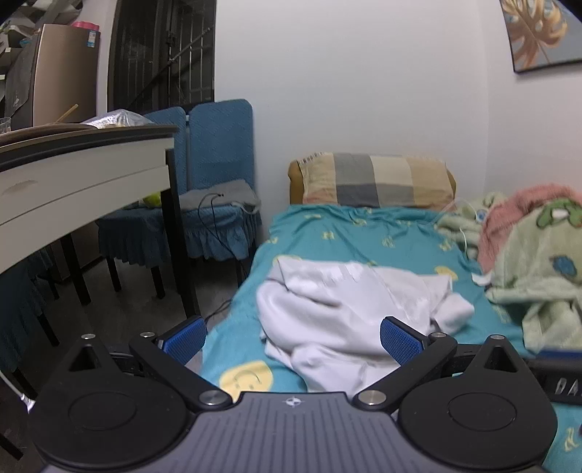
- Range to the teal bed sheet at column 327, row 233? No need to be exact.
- About 85 cm
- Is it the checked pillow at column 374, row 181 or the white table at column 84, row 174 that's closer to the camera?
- The white table
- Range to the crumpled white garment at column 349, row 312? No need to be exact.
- About 35 cm
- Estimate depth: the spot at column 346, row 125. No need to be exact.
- About 129 cm
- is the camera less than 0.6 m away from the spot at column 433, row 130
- No
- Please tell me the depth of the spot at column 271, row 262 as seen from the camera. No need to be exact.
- About 68 cm
